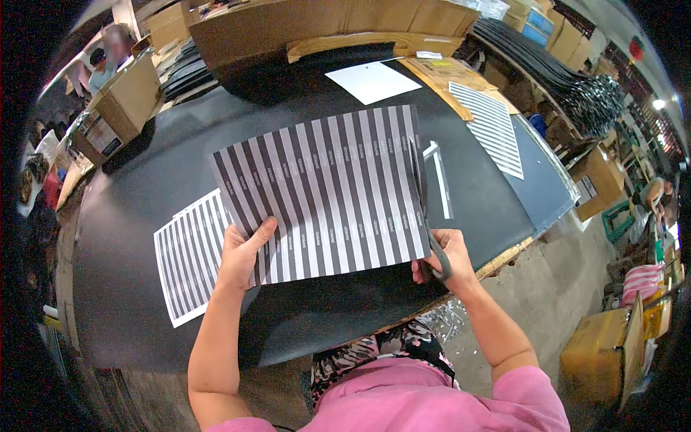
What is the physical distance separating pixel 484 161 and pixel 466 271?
29.8 centimetres

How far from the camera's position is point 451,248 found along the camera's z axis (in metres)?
0.27

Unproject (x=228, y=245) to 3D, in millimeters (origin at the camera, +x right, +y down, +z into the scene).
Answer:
(-168, 42, 249)

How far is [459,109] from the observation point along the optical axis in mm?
512

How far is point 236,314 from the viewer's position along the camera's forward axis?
0.821 feet

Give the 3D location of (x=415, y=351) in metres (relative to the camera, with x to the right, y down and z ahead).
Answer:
(0.138, 0.331, 0.442)

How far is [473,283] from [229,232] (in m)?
0.34

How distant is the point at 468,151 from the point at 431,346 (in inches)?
18.88

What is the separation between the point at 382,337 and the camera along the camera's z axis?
1.636 ft

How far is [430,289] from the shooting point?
31.2 centimetres

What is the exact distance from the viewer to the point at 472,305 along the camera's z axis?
269 mm

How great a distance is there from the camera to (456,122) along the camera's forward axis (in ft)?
1.62

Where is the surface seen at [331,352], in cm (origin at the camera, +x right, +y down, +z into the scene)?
(-6.2, 32.5, 44.0)

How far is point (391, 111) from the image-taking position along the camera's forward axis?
24.3 cm

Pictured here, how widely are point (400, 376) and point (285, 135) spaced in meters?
0.45

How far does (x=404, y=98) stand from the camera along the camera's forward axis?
524 mm

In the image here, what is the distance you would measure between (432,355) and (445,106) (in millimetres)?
641
